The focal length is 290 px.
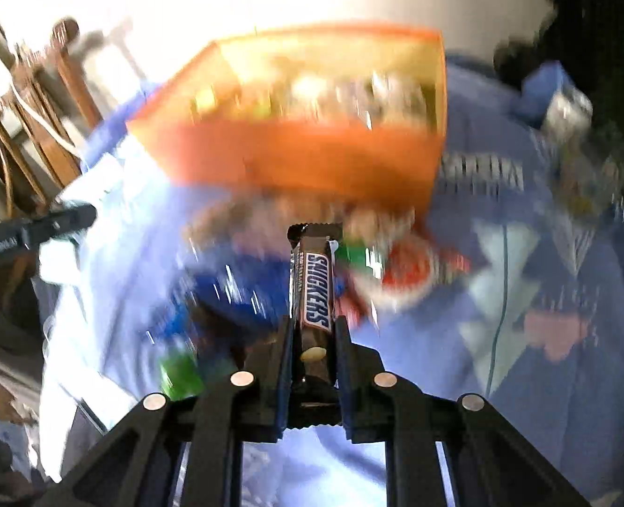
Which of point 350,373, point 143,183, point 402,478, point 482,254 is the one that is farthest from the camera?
point 143,183

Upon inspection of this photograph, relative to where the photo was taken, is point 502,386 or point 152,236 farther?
point 152,236

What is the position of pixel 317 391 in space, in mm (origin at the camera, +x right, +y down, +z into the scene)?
(2, 45, 86)

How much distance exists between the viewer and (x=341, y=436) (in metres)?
0.206

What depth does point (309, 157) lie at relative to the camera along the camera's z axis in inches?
9.52

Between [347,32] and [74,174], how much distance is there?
0.723m

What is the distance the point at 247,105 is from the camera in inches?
14.72

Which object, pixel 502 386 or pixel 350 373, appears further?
pixel 502 386

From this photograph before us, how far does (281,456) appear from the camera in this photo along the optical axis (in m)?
0.209

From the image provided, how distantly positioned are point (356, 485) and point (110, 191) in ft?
1.763

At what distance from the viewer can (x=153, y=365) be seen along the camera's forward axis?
0.861 feet

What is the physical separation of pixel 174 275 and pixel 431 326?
10.96 inches

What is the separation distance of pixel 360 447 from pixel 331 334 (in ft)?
0.544

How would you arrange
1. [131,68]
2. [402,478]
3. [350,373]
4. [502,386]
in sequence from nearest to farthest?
1. [402,478]
2. [350,373]
3. [502,386]
4. [131,68]

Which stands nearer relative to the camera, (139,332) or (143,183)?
(139,332)

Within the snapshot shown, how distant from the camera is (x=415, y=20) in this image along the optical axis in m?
0.311

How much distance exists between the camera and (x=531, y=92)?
26.5 cm

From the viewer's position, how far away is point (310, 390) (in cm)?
8.6

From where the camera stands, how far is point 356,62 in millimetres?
333

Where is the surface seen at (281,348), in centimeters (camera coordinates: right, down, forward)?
(-1.0, 3.1, 8.9)

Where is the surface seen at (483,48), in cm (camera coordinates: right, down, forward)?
(27.9, -33.3, 31.3)

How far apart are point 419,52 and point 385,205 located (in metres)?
0.225

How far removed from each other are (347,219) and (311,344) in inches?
7.25
